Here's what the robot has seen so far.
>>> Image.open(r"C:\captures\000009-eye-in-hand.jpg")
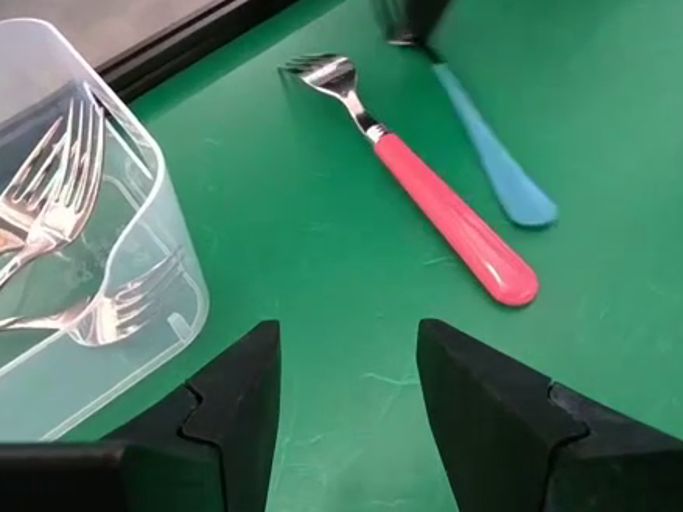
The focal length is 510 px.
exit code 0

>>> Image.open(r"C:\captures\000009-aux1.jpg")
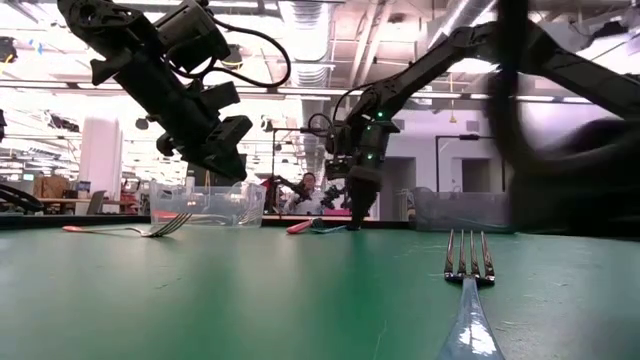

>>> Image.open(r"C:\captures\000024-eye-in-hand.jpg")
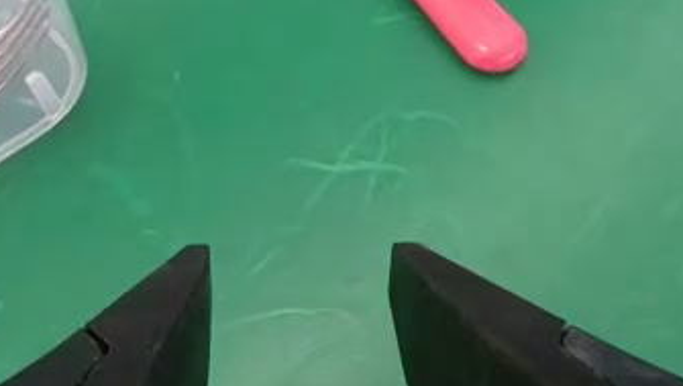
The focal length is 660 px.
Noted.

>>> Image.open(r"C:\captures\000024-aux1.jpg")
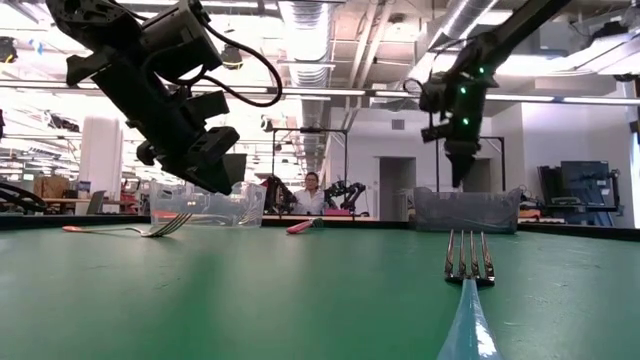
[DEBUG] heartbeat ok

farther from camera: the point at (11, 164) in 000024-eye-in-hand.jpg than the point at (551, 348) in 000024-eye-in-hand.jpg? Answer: Yes.
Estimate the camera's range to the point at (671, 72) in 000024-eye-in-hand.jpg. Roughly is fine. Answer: 20 cm.
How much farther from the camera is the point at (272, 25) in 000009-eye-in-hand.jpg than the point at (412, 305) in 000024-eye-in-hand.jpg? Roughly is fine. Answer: 22 cm.
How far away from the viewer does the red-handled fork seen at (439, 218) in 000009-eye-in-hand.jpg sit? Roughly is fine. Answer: 22 cm.
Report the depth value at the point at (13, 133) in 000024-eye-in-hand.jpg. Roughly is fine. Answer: 18 cm.
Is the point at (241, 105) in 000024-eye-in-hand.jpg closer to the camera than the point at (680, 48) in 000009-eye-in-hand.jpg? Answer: Yes.
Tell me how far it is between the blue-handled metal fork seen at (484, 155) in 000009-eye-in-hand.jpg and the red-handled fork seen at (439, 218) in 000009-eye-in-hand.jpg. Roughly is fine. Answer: 5 cm.
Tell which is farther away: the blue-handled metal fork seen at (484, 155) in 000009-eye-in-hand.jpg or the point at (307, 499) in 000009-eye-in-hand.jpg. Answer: The blue-handled metal fork seen at (484, 155) in 000009-eye-in-hand.jpg.
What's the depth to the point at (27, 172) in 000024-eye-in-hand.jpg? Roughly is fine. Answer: 18 cm.
